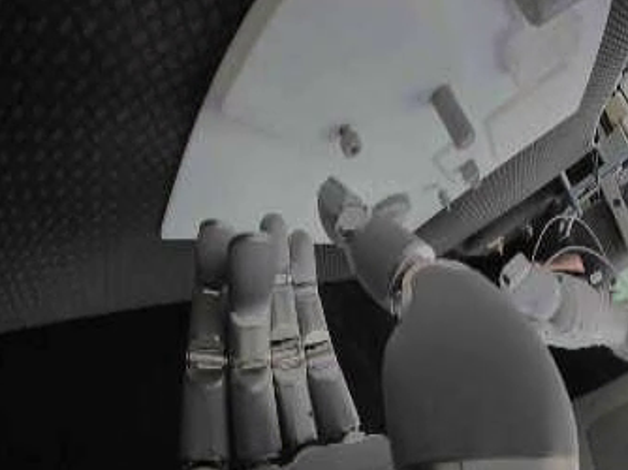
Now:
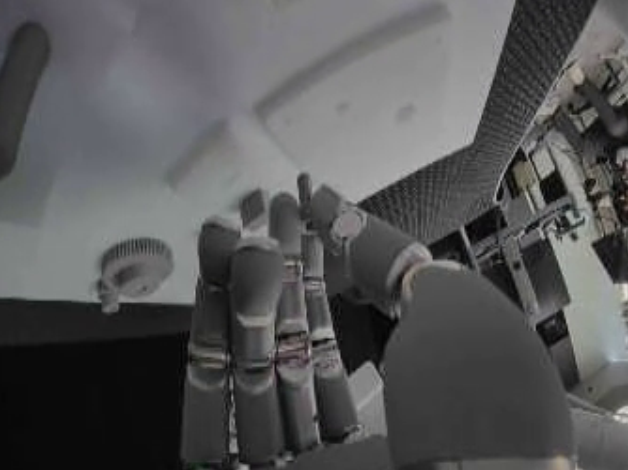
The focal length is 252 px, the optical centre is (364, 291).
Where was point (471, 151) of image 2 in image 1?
[576, 115]
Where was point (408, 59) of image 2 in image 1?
[551, 83]
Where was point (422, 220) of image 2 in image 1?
[539, 168]
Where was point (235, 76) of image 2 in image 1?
[486, 104]
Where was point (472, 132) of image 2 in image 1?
[578, 102]
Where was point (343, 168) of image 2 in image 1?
[509, 140]
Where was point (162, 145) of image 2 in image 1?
[443, 136]
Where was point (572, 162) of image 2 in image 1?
out of view
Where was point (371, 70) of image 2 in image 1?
[535, 93]
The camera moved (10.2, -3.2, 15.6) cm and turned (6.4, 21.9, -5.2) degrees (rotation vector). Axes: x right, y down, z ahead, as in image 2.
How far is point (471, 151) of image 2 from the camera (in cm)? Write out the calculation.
Match in image 1: (576, 115)
Lens distortion: too large to triangulate
Estimated depth: about 27.5 cm
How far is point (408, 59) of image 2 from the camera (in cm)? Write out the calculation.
Match in image 1: (551, 83)
Lens distortion: too large to triangulate
Estimated depth: about 12.2 cm
